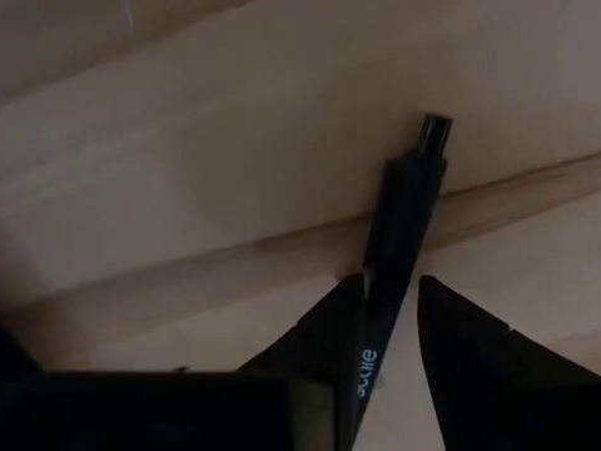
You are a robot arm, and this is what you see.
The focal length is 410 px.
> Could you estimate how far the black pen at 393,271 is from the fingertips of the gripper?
0.5 inches.
